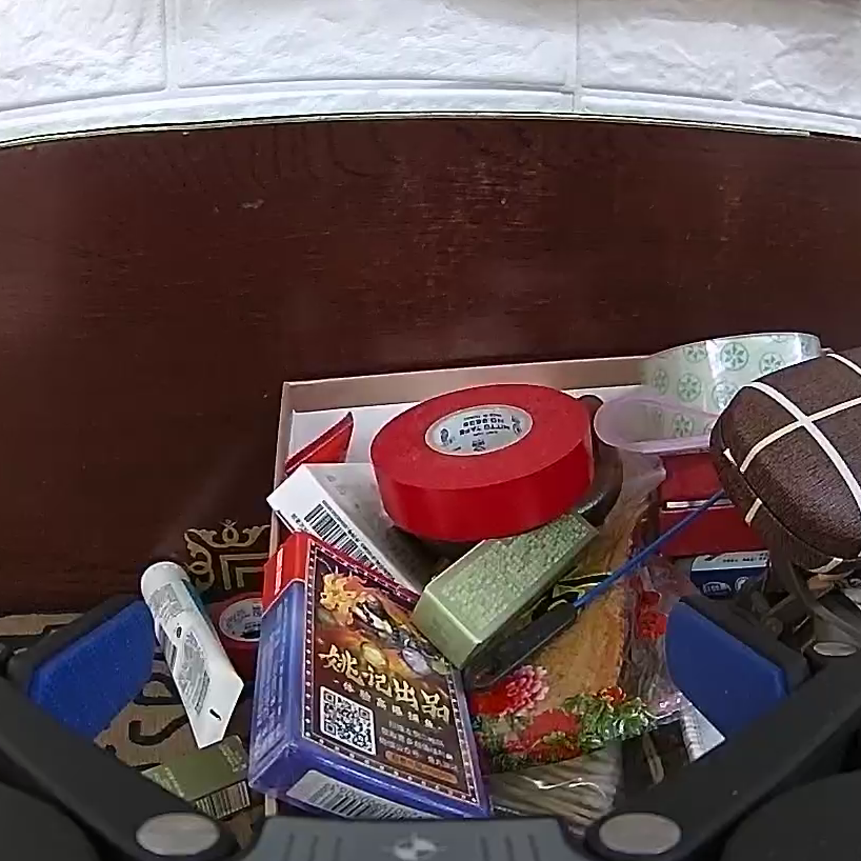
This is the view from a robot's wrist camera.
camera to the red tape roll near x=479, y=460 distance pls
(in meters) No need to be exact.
0.24 meters, roughly.
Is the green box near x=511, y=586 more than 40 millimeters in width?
No
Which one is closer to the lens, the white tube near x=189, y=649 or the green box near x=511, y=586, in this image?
The green box.
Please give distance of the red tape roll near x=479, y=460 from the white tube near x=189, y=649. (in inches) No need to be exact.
That's roughly 7 inches.
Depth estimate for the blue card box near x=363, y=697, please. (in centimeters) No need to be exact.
19 centimeters.
